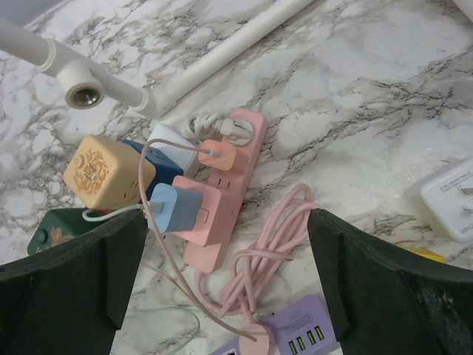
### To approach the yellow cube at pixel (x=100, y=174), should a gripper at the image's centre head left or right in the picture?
left

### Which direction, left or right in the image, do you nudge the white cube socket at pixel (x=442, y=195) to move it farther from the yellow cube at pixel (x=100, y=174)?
right

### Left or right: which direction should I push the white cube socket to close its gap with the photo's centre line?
left

